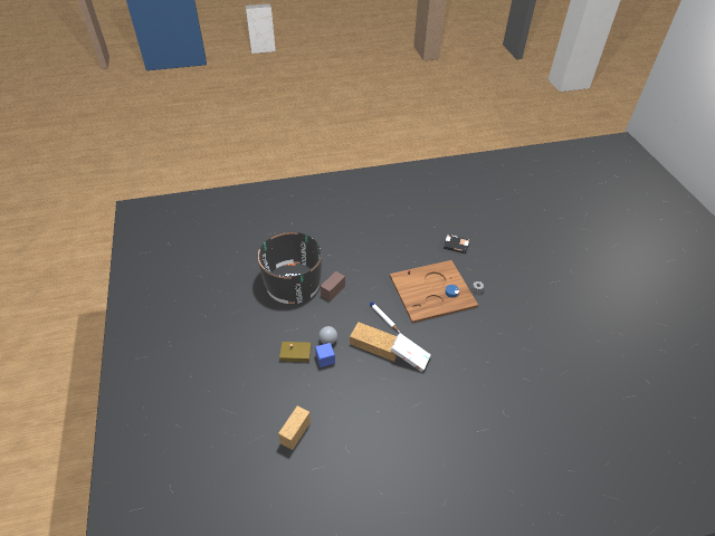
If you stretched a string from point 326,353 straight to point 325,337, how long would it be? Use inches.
about 1.6 inches
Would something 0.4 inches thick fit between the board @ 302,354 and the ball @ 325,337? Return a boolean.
true
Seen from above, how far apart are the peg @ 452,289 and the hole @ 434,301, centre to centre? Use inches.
about 2.0 inches
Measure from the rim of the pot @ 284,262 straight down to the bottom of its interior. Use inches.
about 3.9 inches
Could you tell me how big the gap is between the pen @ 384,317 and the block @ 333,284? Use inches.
about 3.2 inches
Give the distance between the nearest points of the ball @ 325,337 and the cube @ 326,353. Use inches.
about 0.3 inches
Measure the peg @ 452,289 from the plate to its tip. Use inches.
about 0.5 inches
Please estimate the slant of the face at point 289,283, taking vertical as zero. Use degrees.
about 1°
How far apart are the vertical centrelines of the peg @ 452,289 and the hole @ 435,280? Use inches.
about 2.1 inches
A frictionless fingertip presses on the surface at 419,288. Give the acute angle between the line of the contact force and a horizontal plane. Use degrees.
about 89°
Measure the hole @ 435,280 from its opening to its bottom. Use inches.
about 0.2 inches
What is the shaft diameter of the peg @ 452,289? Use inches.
about 1.2 inches
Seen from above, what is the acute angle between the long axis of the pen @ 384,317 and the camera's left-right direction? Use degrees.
about 53°
